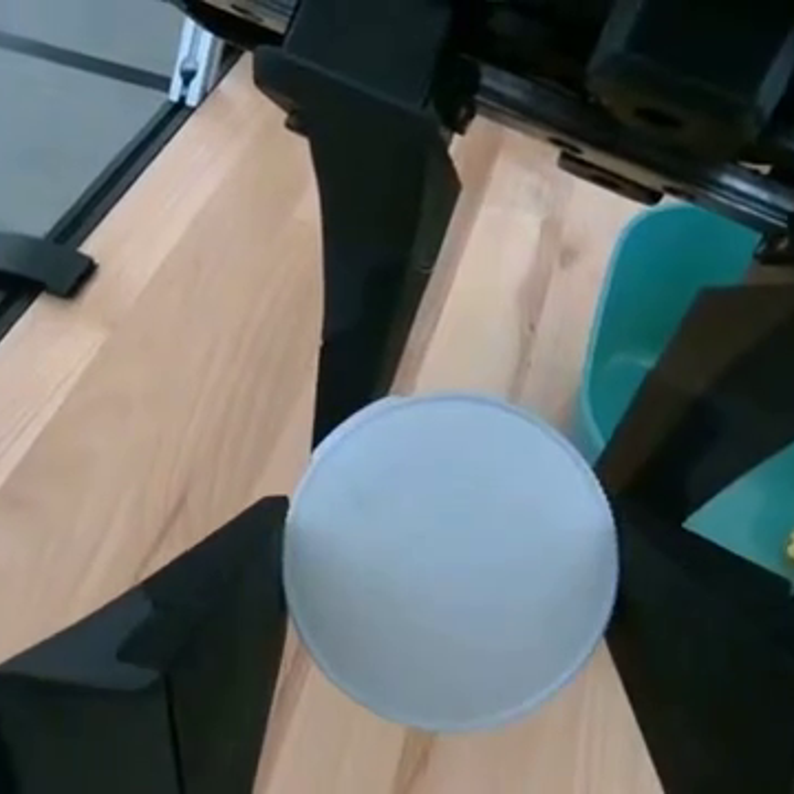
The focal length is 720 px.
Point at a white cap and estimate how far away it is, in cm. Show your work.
Location: (448, 526)
Endpoints: (449, 393), (449, 728)
Size in the image = 728 - 393 = 335 px
Actual size ≈ 4.4 cm
Distance = focal length * actual size / size in the image = 720 * 4.4 / 335 = 9.5 cm
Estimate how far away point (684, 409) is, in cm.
10.9
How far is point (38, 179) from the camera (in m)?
1.612
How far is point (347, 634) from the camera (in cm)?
9.3
